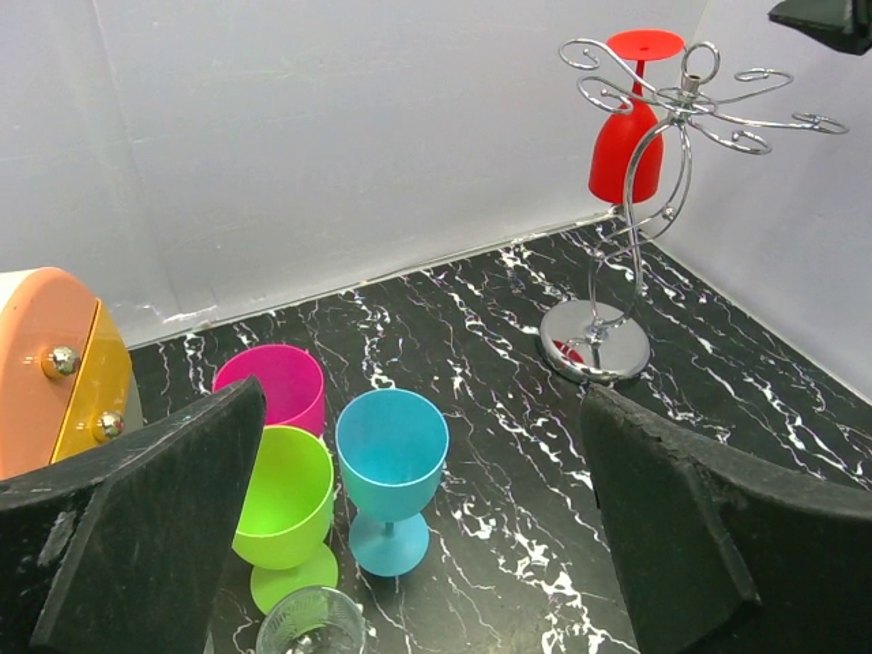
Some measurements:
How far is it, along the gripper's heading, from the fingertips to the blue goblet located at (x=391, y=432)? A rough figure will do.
About 5 inches.

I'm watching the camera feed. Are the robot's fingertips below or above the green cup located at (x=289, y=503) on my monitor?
Above.

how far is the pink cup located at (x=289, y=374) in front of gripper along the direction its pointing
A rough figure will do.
About 7 inches.

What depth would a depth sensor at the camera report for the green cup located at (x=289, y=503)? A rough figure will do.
About 16 inches.

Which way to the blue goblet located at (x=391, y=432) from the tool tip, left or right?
Left.

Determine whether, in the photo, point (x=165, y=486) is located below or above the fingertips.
Below.

